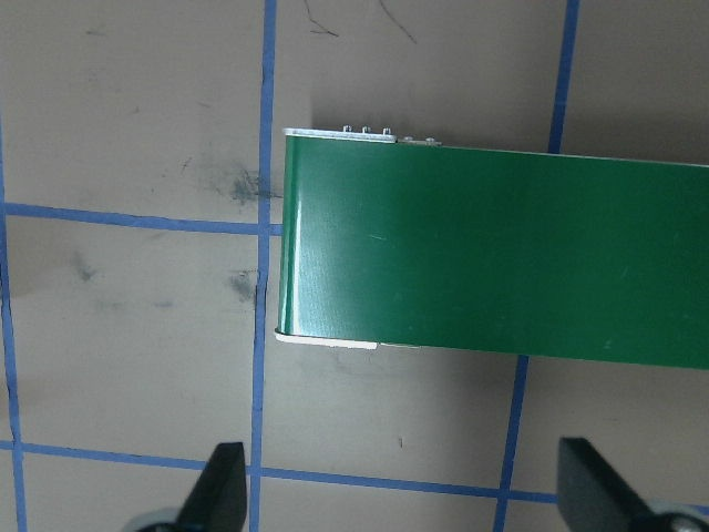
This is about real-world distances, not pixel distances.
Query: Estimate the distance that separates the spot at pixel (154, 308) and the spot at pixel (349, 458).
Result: about 9.1 inches
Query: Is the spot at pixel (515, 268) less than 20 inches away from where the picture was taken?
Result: yes
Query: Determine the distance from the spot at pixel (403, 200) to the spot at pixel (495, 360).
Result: about 7.4 inches
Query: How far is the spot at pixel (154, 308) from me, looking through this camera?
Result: about 18.6 inches
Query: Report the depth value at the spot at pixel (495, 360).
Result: about 18.3 inches
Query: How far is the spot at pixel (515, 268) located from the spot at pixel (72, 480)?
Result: about 18.7 inches
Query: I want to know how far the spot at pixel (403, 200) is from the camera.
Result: about 14.7 inches
